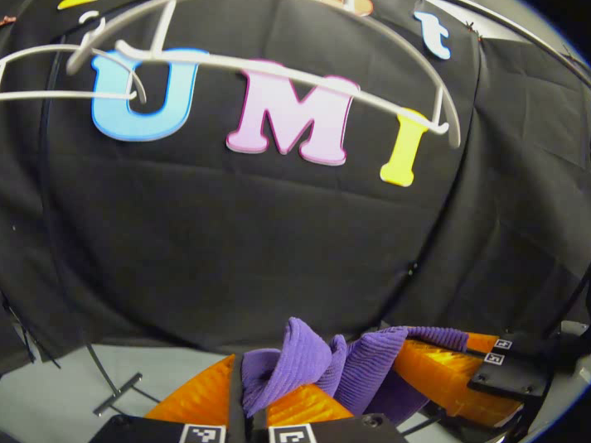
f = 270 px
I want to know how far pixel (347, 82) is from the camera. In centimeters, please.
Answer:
61.9 cm
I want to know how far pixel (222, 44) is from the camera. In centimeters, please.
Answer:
51.1 cm
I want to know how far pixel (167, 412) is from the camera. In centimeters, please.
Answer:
6.2 cm
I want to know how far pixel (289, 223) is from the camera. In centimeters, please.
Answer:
75.7 cm
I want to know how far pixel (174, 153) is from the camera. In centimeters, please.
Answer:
58.8 cm
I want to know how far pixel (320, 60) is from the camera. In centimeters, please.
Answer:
58.1 cm
